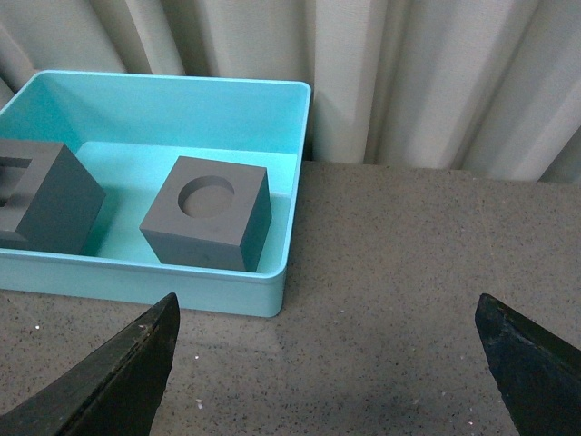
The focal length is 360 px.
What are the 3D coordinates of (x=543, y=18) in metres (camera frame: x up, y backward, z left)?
(0.192, -0.338, -0.238)

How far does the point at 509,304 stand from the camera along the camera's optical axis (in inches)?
13.39

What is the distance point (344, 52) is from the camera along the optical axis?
1.132 feet

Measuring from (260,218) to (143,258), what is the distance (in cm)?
13.4

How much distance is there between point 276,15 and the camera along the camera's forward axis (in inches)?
13.88

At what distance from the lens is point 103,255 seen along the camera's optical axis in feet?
1.248

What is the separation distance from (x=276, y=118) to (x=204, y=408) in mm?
308

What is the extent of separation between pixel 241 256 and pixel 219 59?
0.229 metres

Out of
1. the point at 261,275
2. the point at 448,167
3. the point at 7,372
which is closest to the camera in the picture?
the point at 261,275

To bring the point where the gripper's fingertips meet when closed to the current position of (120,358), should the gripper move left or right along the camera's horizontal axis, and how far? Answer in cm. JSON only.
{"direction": "left", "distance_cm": 4.2}

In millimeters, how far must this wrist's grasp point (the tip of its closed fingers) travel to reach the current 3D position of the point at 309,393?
230

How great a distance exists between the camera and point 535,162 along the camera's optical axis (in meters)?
0.426

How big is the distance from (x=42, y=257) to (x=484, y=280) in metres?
0.389

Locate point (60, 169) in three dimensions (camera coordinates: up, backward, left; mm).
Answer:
(49, -329, 212)

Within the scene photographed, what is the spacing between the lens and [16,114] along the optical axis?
38.4 centimetres

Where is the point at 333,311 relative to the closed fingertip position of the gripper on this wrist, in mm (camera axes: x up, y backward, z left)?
(-61, -239, -32)

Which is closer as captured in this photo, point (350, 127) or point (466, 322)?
point (466, 322)

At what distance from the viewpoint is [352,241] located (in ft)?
1.269

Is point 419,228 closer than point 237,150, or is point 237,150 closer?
point 419,228

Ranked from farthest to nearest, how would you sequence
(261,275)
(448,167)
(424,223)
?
(448,167) > (424,223) > (261,275)

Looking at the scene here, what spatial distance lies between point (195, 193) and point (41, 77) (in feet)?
0.828

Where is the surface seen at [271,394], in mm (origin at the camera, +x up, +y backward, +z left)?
(-142, -298, 16)

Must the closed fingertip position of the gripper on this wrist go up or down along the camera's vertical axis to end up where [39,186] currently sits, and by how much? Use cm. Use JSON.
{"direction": "up", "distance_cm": 5.3}

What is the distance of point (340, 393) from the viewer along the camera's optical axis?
0.974 feet

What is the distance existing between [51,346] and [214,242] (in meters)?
0.187

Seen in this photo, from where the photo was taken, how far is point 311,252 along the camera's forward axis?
0.378 m
